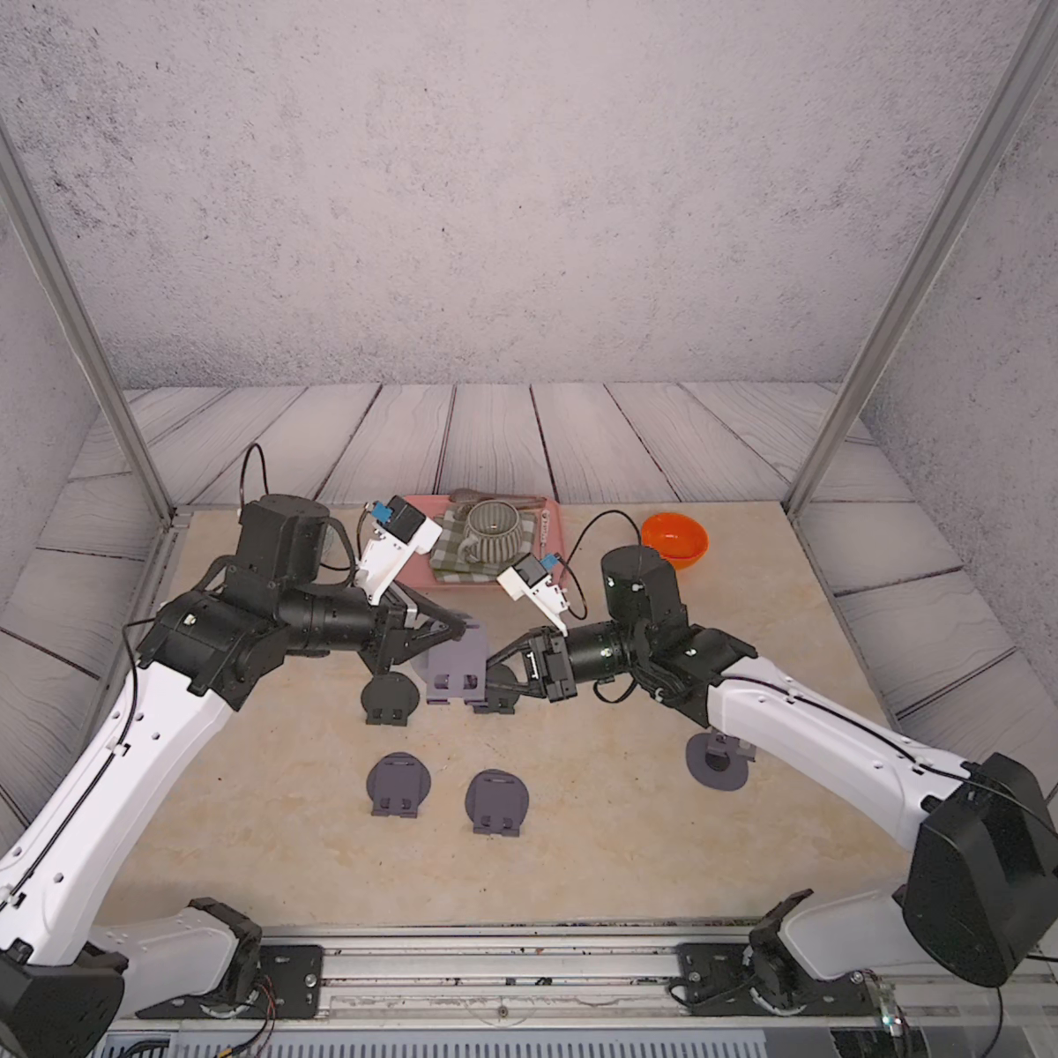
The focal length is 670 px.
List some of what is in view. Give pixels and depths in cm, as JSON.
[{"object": "brown wooden spoon", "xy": [466, 495], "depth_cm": 124.0}, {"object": "striped ceramic cup", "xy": [495, 539], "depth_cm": 108.1}]
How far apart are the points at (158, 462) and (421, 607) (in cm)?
80.0
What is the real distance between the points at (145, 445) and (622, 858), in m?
0.994
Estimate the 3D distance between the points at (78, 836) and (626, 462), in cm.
103.2
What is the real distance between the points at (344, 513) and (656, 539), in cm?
56.3
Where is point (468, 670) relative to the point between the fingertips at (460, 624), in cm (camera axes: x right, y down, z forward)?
0.8, 4.5, 0.3
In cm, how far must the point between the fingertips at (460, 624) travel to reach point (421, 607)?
6.0
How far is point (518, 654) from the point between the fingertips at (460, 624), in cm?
7.9
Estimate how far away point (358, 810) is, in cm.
87.7
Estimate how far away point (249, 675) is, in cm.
48.0
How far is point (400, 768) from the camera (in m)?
0.908
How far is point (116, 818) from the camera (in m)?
0.417
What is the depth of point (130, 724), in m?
0.438
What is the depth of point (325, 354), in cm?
104.0
